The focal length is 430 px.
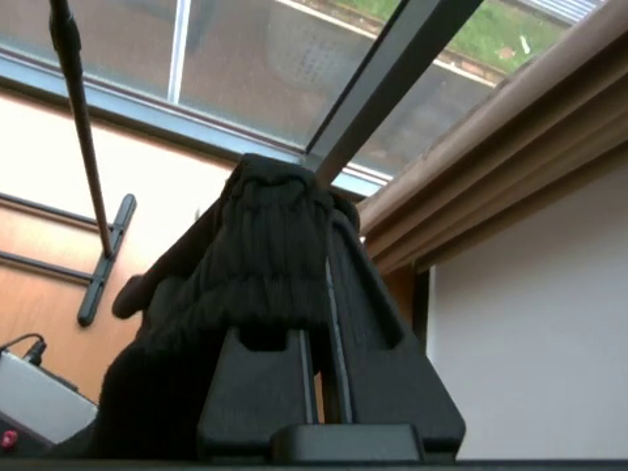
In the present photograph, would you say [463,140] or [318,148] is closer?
[463,140]

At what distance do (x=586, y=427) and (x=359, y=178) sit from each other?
0.884 metres

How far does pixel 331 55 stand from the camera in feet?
3.556

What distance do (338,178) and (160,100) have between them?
606 millimetres

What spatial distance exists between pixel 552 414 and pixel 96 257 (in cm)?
110.1

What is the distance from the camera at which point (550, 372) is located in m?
0.906

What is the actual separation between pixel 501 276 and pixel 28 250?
1206 millimetres

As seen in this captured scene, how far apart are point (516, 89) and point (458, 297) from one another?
2.174 ft

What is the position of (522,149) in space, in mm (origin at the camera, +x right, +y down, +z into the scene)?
(401, -166, 856)

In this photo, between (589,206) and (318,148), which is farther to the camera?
(318,148)

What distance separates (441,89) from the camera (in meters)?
1.089

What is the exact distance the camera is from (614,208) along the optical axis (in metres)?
0.875

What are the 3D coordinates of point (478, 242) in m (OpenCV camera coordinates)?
(0.446, 0.019, 1.205)

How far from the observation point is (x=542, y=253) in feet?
3.318

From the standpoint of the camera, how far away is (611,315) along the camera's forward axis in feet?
2.692

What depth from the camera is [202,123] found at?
50.36 inches

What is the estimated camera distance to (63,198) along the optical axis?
3.564 ft

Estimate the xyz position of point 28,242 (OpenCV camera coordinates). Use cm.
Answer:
(-73.4, 1.8, 101.5)

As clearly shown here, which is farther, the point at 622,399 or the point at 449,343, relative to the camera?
the point at 449,343

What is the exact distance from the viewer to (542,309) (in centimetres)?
96.9

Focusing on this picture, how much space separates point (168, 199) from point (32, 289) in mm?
425
